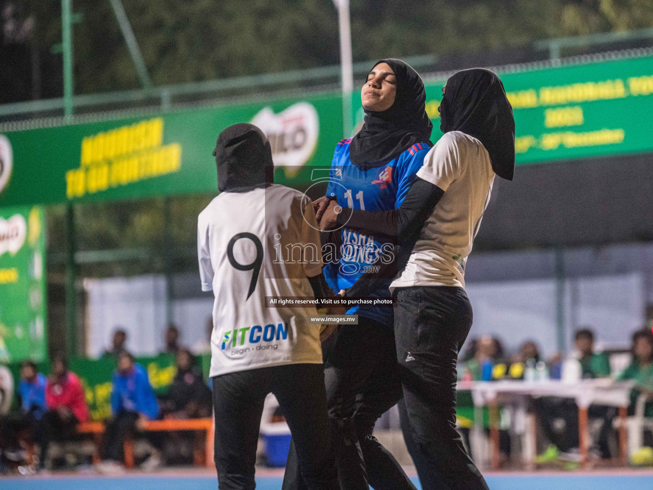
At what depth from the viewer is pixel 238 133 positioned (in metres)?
3.73

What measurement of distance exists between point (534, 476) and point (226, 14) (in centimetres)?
1761

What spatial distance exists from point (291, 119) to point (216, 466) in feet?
26.3

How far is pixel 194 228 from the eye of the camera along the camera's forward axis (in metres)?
21.3

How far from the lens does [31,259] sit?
13.2m

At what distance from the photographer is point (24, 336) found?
43.0 ft

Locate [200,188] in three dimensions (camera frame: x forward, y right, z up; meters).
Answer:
(11.85, -1.64, 0.73)

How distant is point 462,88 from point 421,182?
444 mm

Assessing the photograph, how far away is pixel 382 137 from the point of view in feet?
12.6

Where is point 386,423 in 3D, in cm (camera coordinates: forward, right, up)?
(1019, 67, -199)

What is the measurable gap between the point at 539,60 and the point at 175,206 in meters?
10.7

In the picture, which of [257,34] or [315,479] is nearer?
[315,479]

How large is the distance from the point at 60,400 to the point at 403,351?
8.95 m

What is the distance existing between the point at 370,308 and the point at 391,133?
2.45 feet

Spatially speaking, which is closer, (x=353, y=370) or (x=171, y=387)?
(x=353, y=370)

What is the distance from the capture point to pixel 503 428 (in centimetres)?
1056

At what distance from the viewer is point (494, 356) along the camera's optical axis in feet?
36.3

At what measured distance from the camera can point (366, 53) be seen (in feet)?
79.4

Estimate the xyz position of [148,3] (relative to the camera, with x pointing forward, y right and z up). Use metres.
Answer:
(23.95, -4.68, 6.34)

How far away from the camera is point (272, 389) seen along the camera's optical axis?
11.9ft

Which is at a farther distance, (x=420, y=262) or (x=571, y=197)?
(x=571, y=197)

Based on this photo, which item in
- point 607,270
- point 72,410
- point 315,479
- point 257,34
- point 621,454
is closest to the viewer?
point 315,479

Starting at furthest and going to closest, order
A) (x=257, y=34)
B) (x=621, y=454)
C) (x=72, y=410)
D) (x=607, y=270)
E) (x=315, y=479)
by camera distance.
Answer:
1. (x=257, y=34)
2. (x=607, y=270)
3. (x=72, y=410)
4. (x=621, y=454)
5. (x=315, y=479)
